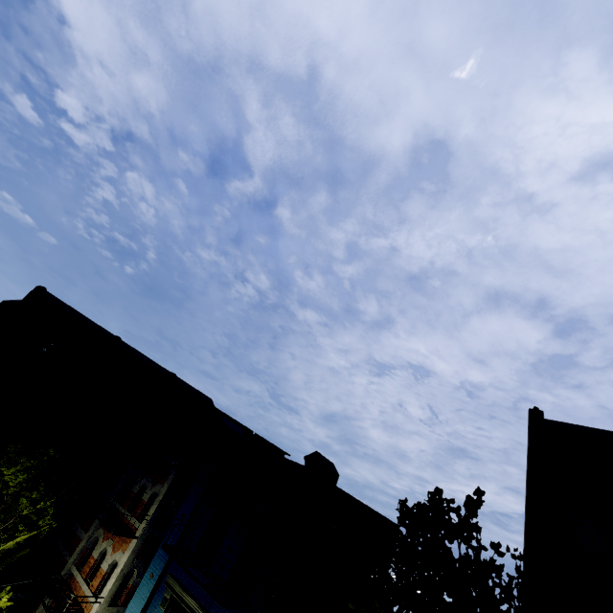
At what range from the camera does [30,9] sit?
2817 inches

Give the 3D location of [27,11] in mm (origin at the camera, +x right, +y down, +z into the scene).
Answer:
(-65246, -68827, 71625)

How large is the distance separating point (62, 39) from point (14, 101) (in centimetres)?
1973

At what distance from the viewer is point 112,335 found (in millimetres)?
20375

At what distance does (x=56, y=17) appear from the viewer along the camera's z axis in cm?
7462

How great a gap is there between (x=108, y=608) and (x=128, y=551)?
179cm

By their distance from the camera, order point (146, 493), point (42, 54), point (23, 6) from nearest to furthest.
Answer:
point (146, 493) → point (23, 6) → point (42, 54)

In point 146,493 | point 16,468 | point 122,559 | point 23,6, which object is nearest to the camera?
point 16,468

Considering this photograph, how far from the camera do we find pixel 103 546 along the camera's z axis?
12.8 meters

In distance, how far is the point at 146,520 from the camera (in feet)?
40.7

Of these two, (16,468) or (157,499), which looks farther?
(157,499)

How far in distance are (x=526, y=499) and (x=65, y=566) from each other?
1751cm

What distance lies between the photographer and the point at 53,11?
7375 cm

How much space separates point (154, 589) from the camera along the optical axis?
1031cm

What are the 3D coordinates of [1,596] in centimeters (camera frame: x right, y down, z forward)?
(-1058, 1004, 1062)

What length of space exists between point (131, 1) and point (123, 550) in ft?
388

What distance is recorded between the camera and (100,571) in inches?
476

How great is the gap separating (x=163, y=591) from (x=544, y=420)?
13.1 meters

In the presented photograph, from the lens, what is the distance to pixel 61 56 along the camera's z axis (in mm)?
79062

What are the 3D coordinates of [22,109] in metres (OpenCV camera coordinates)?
(-74.07, -51.33, 79.94)

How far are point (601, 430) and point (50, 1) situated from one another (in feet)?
396

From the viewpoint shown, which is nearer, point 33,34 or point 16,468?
point 16,468

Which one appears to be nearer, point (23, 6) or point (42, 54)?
point (23, 6)
